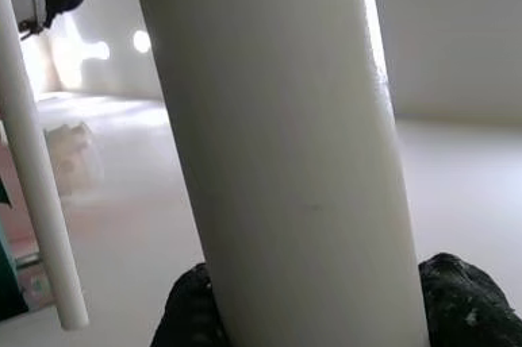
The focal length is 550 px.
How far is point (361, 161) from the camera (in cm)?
6.3
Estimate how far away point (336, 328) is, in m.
0.066
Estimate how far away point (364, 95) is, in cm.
6.3
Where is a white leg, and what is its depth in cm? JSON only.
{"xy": [260, 16], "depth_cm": 5.9}
